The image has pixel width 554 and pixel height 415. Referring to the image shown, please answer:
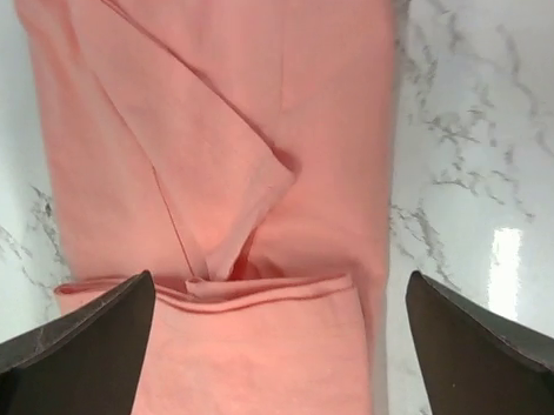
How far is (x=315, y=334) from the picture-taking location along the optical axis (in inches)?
10.25

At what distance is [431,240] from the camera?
24.9 cm

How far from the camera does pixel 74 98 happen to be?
12.10 inches

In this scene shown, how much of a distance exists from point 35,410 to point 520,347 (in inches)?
3.49

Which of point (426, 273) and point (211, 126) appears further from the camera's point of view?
point (211, 126)

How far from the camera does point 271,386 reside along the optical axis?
0.28 meters

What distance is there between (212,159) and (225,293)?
0.08 meters

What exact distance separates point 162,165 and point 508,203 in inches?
7.92

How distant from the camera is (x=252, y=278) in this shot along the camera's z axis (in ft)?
0.89

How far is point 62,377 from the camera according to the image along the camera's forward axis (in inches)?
3.48

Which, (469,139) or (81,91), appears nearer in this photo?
(469,139)

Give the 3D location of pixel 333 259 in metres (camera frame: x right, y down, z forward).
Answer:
(0.032, 0.030, 0.261)

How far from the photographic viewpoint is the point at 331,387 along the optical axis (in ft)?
0.85

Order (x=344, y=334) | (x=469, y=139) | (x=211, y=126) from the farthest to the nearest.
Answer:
(x=211, y=126)
(x=344, y=334)
(x=469, y=139)

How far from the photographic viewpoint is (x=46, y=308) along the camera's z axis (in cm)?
34.8

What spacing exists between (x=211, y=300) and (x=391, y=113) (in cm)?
14.7

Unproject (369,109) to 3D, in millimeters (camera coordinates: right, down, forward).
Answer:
(50, -52, 247)

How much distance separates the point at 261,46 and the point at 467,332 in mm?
207

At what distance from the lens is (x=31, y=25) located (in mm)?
309

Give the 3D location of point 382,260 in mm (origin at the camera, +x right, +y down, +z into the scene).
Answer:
(60, 30, 258)

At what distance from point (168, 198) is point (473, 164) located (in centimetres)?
18.2

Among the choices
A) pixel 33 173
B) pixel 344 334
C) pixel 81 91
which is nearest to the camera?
pixel 344 334

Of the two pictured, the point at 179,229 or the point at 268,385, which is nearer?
the point at 268,385
